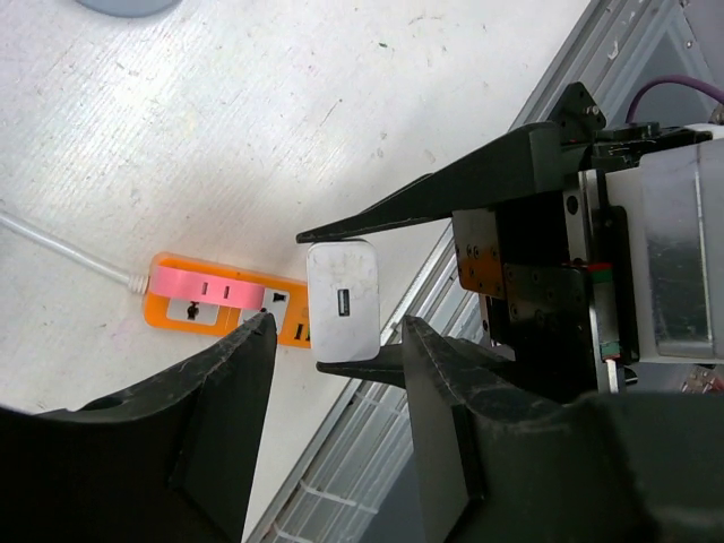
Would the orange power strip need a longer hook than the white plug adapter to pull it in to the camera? yes
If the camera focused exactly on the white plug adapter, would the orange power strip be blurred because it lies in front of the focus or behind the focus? behind the focus
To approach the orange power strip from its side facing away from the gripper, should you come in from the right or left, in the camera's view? left
